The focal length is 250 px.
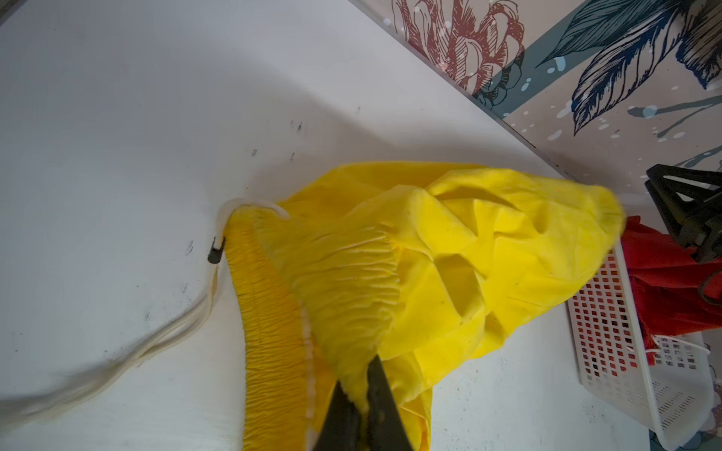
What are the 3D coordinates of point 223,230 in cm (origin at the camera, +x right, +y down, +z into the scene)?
(-13.0, 0.9, 24.2)

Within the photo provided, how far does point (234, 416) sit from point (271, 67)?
33.8 centimetres

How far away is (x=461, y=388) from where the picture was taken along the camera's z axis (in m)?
0.340

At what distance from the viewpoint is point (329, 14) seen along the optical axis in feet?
1.140

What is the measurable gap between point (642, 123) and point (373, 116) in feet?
1.707

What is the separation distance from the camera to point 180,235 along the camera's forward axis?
0.229 m

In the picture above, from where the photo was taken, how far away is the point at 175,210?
23.1 cm

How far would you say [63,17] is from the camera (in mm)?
218

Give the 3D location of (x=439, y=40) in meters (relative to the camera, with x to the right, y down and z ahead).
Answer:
(0.134, -0.283, 0.428)

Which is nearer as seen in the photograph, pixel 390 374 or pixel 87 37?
pixel 390 374

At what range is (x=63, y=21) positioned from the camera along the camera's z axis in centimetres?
21.8

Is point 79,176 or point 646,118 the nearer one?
point 79,176

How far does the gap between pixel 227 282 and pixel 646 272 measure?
618mm

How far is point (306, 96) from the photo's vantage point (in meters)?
0.310

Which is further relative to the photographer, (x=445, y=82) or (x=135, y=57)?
(x=445, y=82)

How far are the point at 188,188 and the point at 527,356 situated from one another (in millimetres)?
521

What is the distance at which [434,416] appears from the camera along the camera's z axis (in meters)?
0.314

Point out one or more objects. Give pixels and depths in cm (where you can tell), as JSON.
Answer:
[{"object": "yellow fabric", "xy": [430, 254]}, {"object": "white basket", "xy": [609, 351], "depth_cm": 41.0}, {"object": "red shorts", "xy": [672, 288]}]
